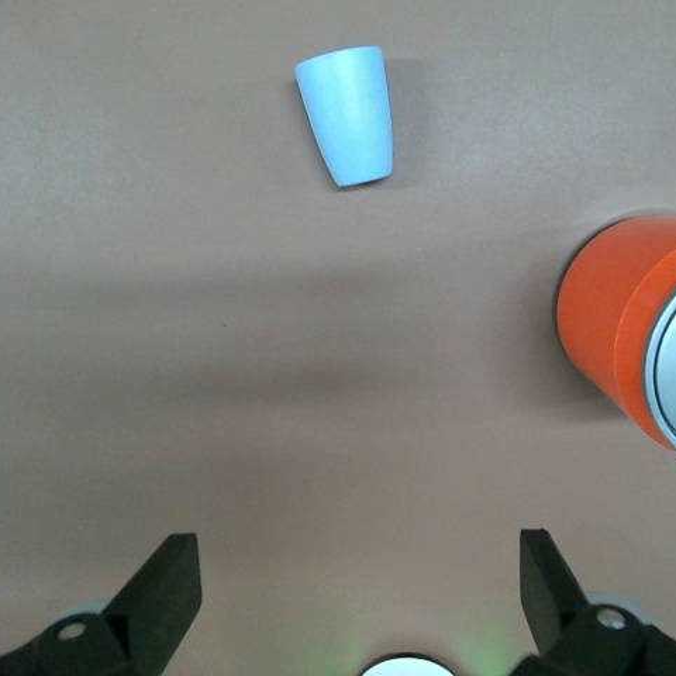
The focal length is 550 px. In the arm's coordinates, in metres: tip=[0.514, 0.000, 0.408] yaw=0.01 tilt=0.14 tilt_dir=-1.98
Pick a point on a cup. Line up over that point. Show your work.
Cup: pixel (345, 113)
Where the gripper would land: (404, 300)
Error right in the image ≈ -0.047 m
Error up in the image ≈ 0.173 m
Image right, in the arm's axes = (cos(yaw), sin(yaw)) = (cos(0.01), sin(0.01)) = (1.000, 0.010)
Image up, in the arm's axes = (-sin(yaw), cos(yaw)) = (-0.010, 1.000)
Move = error right × image right + error up × image up = -0.047 × (1.000, 0.010) + 0.173 × (-0.010, 1.000) = (-0.049, 0.173) m
Target = tip + move = (0.514, 0.000) + (-0.049, 0.173) = (0.465, 0.173) m
Distance to move = √((-0.049)² + 0.173²) = 0.180 m
Already lined up (within 0.02 m)? 0.180 ≥ 0.02, so no
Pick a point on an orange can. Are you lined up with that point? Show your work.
Orange can: pixel (618, 324)
Where the gripper would land: (404, 300)
Error right in the image ≈ 0.162 m
Error up in the image ≈ 0.010 m (measured parallel to the ground, though from here the point appears below the landing spot)
Image right, in the arm's axes = (cos(yaw), sin(yaw)) = (cos(0.01), sin(0.01)) = (1.000, 0.010)
Image up, in the arm's axes = (-sin(yaw), cos(yaw)) = (-0.010, 1.000)
Move = error right × image right + error up × image up = 0.162 × (1.000, 0.010) + 0.010 × (-0.010, 1.000) = (0.162, 0.012) m
Target = tip + move = (0.514, 0.000) + (0.162, 0.012) = (0.676, 0.012) m
Distance to move = √(0.162² + 0.012²) = 0.162 m
Lined up (within 0.02 m)? 0.162 ≥ 0.02, so no
